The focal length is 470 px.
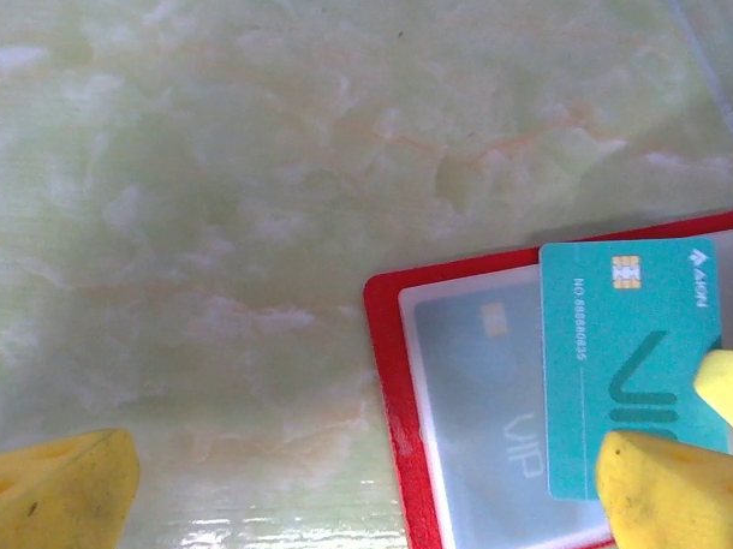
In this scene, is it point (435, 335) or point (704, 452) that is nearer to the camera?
point (704, 452)

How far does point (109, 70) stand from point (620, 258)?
0.595 feet

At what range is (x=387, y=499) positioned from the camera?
0.157 meters

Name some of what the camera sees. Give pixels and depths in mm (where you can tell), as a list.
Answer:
- clear pocket (458, 351)
- pale card (493, 399): 163 mm

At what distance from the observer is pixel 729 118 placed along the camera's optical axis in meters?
0.186

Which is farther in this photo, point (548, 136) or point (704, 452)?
point (548, 136)

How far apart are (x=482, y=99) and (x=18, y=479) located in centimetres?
16.8

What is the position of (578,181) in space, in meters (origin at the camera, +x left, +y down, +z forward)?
(-0.078, -0.034, 0.175)

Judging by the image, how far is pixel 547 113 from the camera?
17.5 cm

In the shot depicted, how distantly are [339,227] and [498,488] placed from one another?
105 millimetres

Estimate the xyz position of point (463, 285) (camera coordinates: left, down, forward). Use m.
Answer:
(-0.034, 0.004, 0.165)

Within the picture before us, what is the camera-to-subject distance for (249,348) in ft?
0.505

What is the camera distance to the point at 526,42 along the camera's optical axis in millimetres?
176

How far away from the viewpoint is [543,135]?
0.174 meters

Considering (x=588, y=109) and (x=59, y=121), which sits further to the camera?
(x=588, y=109)

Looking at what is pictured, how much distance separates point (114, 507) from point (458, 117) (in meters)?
0.153

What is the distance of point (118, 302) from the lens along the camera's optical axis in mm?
149

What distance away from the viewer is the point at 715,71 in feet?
0.611
